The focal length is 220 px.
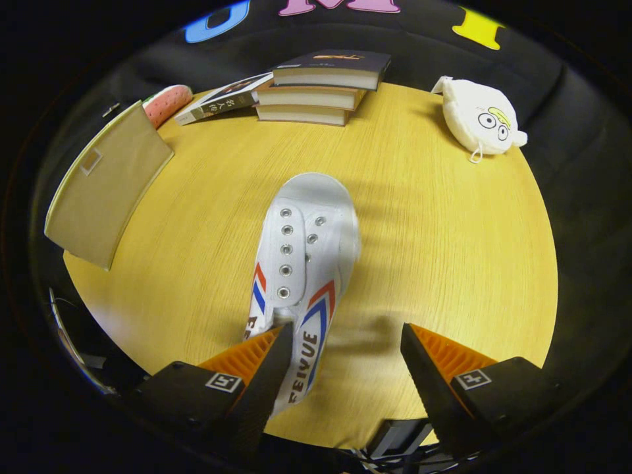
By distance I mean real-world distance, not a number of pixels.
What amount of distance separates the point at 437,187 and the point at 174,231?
0.360 m

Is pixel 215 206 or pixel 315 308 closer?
pixel 315 308

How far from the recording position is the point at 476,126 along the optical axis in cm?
22.4

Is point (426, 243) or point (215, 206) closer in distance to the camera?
point (426, 243)

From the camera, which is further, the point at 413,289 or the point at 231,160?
the point at 231,160

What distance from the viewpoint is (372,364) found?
15.8 cm

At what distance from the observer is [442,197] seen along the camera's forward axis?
22.9cm

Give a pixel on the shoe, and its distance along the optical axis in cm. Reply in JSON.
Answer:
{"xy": [304, 263], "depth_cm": 16.2}

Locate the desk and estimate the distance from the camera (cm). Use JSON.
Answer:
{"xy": [449, 250], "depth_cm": 19.8}

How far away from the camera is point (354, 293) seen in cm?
19.2

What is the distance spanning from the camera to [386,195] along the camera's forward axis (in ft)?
0.780

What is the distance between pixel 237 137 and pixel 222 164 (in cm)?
7.8

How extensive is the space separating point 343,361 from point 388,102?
1.629 feet

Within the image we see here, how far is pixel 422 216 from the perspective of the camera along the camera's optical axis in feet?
0.722

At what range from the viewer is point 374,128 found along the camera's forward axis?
0.980ft

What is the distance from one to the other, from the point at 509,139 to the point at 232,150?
47.0 centimetres

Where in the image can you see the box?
(103, 187)

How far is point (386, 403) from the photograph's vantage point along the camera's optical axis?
135 mm

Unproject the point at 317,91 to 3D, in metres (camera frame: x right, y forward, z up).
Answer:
(-0.009, 0.252, 0.248)

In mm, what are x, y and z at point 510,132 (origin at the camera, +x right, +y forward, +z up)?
(312, 205, 213)
